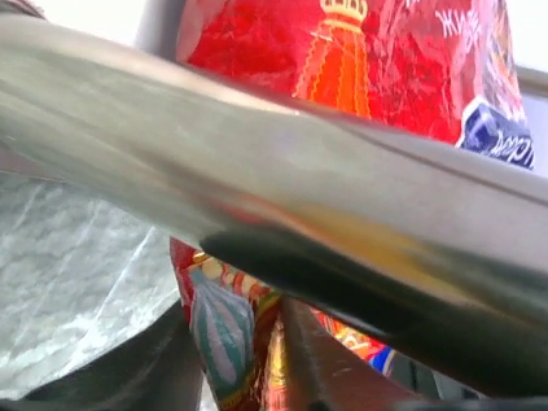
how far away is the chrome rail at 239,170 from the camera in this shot Roughly 6.9 centimetres.
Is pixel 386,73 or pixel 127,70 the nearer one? Pixel 127,70.
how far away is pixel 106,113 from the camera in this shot Roughly 7.5 centimetres.
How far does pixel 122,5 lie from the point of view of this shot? Roughly 12.0 centimetres.
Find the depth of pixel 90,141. Roughly 7.7 centimetres.
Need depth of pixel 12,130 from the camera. Roughly 8.5 centimetres.
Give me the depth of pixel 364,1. Roughly 12.6 centimetres.
